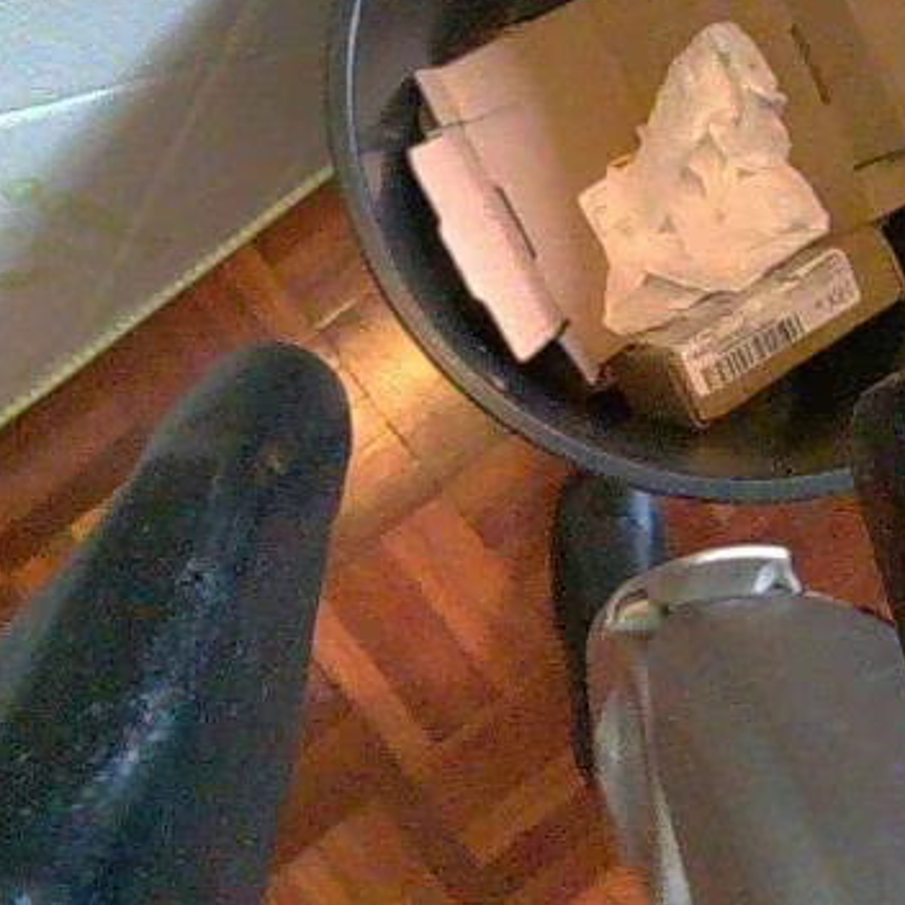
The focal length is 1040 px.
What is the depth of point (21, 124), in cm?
37.8
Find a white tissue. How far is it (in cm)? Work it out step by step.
Pixel: (692, 217)
Opposite edges: (586, 217), (785, 132)
Size in the image = √((785 - 586)² + (217 - 132)²) = 216 px
Actual size ≈ 9.7 cm
Depth = focal length × actual size / size in the image = 1040 × 9.7 / 216 = 46.7 cm
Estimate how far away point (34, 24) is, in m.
0.334
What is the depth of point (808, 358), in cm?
46.6
